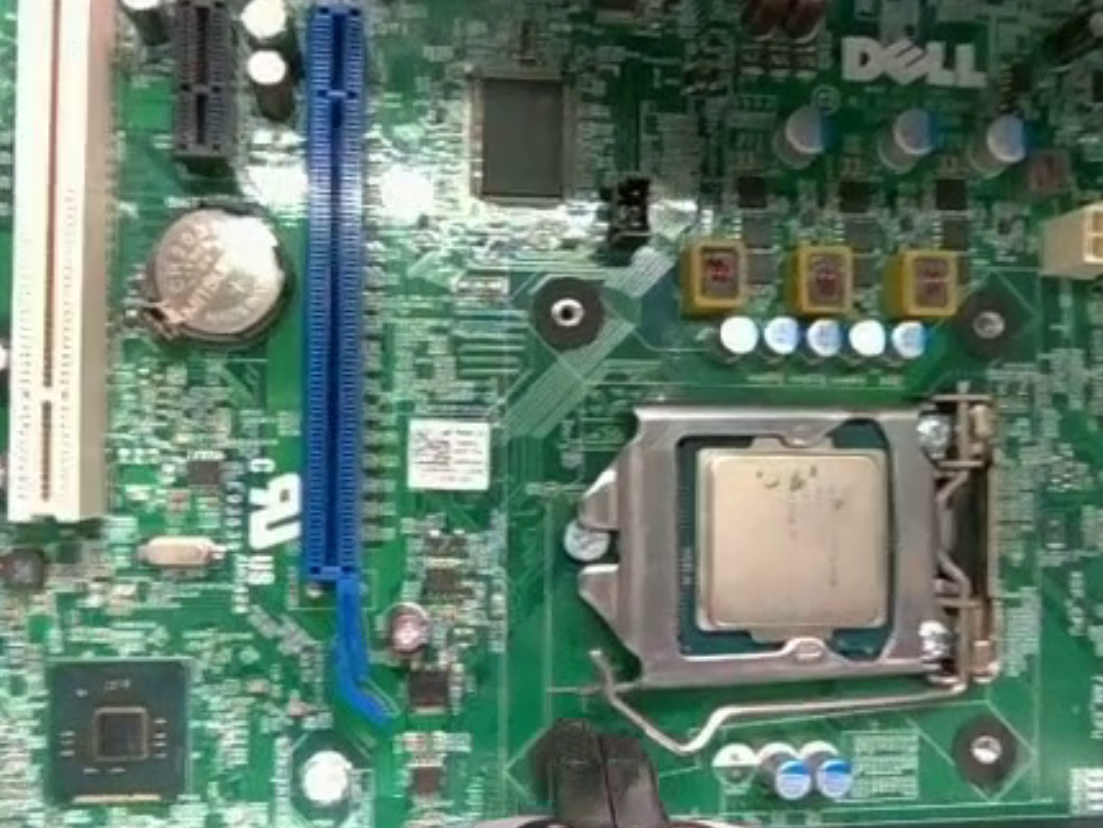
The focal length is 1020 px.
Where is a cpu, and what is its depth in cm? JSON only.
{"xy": [788, 542], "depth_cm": 17.0}
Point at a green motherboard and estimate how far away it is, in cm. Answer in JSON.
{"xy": [509, 329], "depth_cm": 17.1}
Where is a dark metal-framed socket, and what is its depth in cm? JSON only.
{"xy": [622, 560], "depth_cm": 17.0}
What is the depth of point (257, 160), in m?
0.17
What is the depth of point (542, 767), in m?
0.17
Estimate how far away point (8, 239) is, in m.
0.16
